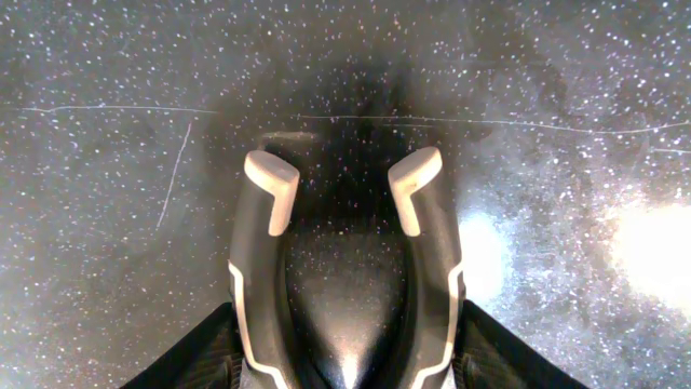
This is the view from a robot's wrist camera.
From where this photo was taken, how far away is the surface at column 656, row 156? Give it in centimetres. 8.7 centimetres.
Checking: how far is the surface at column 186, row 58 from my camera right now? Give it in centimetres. 8.3 centimetres.
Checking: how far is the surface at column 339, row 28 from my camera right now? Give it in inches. 3.2 inches.
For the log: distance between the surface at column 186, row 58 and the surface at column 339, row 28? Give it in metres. 0.037 metres.
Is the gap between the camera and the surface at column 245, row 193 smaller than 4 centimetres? No.
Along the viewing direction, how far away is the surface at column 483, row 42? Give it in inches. 3.2 inches.
